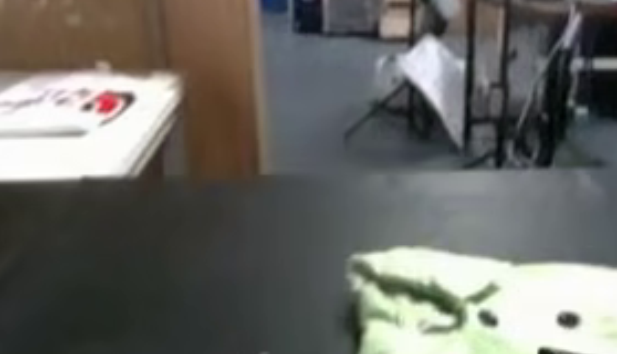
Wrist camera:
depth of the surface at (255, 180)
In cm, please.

73 centimetres

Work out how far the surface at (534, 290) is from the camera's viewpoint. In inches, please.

17 inches

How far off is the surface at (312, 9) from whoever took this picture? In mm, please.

6840 millimetres

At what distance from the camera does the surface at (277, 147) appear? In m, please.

3.52 metres

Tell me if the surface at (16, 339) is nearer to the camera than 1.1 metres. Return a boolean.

true

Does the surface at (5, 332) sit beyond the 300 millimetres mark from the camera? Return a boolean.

true

